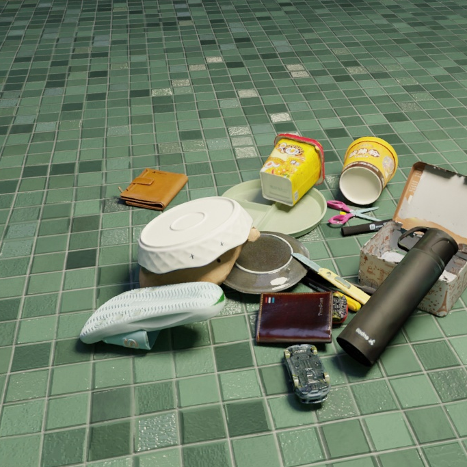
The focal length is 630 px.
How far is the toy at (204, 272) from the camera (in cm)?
107.9
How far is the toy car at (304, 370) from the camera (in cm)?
94.0
